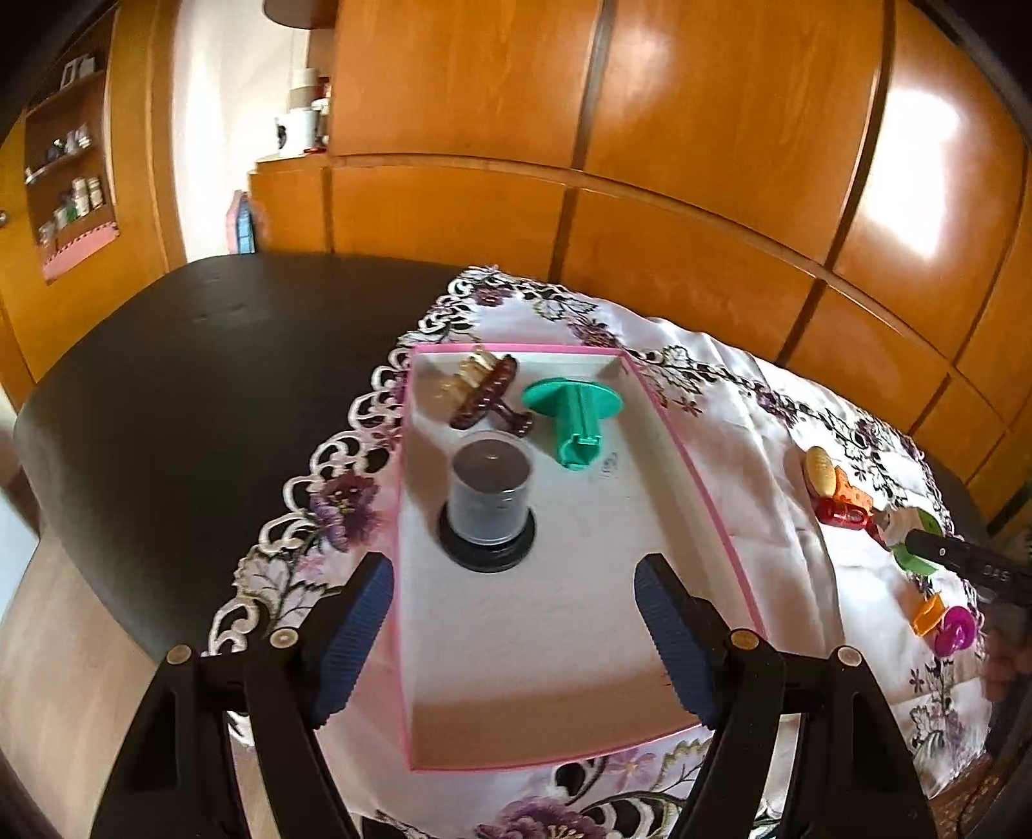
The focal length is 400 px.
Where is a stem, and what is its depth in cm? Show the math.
Location: (571, 417)
Opposite edges: (558, 376), (602, 452)
Apparent size = sqrt((602 - 558)^2 + (452 - 376)^2) = 88 px
True size: about 6.4 cm
Distance from the camera = focal length * true size / apparent size = 400 * 6.4 / 88 = 29.1 cm
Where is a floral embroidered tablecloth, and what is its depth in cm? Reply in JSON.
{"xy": [762, 451], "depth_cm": 33.4}
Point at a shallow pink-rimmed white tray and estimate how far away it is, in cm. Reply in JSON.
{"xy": [699, 490], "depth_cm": 24.1}
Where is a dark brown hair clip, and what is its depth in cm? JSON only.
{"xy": [487, 397], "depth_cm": 25.5}
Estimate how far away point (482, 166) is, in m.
0.440
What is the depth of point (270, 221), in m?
0.569
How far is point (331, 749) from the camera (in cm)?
13.8
